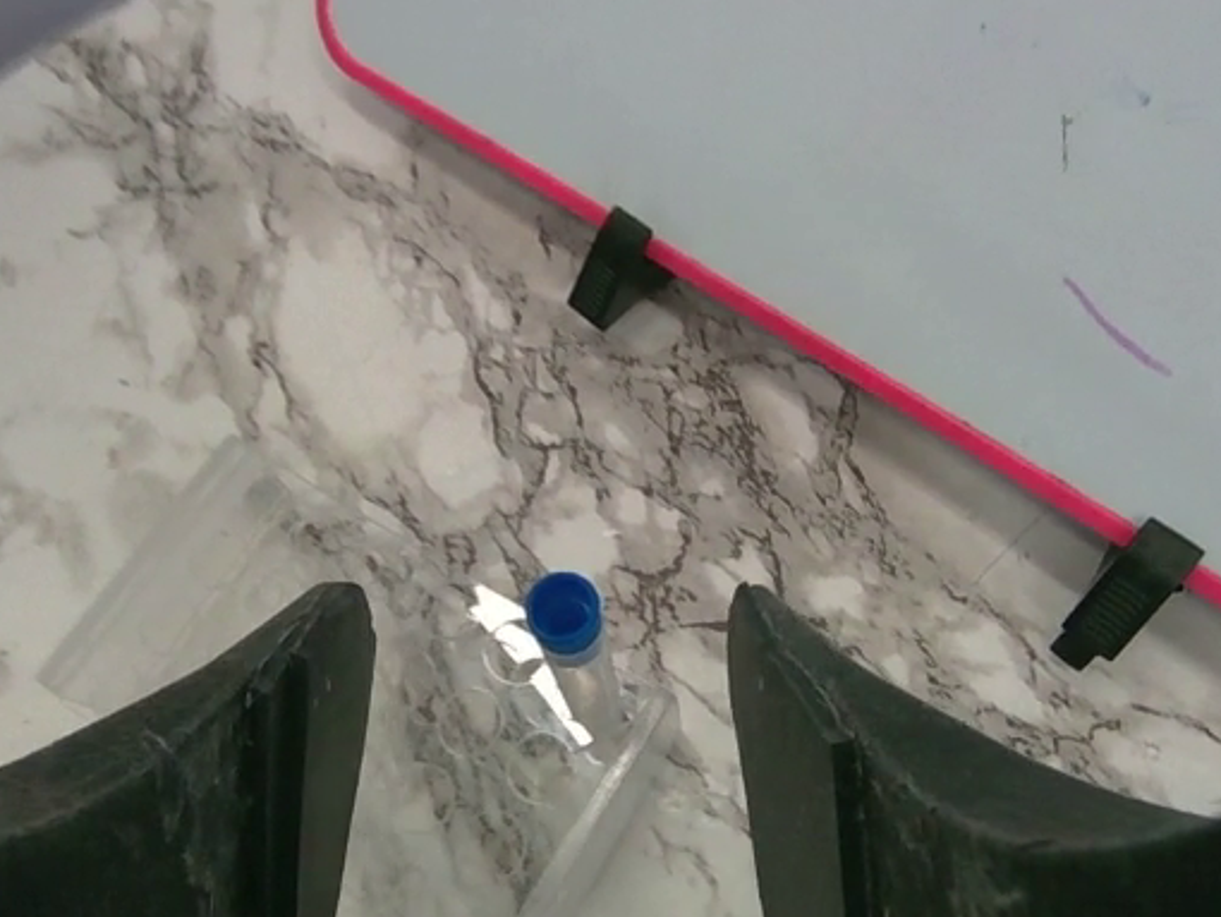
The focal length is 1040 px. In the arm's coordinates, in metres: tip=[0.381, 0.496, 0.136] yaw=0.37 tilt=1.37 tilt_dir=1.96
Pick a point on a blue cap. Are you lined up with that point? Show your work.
Blue cap: at (566, 606)
Where the gripper would land if lowered vertically: (613, 780)
Gap right in the picture ≈ -0.001 m
Gap up in the picture ≈ 0.011 m
Picture right, in the arm's axes = (cos(yaw), sin(yaw)) = (cos(0.37), sin(0.37)) = (0.932, 0.362)
Picture up, in the arm's axes = (-sin(yaw), cos(yaw)) = (-0.362, 0.932)
Move = gap right × picture right + gap up × picture up = -0.001 × (0.932, 0.362) + 0.011 × (-0.362, 0.932) = (-0.005, 0.010) m
Target = tip + move = (0.381, 0.496) + (-0.005, 0.010) = (0.376, 0.506) m
Length of the move = √((-0.005)² + 0.010²) = 0.011 m
Lined up (within 0.02 m)? 0.011 < 0.02, so yes
